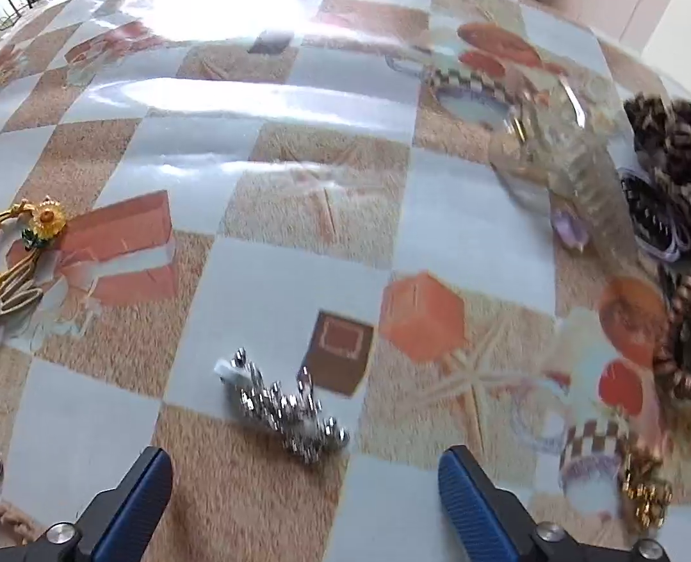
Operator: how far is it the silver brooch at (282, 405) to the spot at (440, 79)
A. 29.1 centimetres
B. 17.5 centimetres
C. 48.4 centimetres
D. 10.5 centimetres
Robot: B. 17.5 centimetres
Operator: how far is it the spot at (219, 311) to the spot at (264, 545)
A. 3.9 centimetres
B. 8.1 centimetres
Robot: B. 8.1 centimetres
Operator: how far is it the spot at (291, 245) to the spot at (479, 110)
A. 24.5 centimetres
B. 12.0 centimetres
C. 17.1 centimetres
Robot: B. 12.0 centimetres
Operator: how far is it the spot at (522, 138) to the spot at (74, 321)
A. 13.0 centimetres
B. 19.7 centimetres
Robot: B. 19.7 centimetres
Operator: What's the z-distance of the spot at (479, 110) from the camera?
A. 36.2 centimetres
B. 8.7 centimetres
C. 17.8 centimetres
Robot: C. 17.8 centimetres
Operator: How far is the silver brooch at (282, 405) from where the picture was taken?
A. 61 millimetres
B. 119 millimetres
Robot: B. 119 millimetres
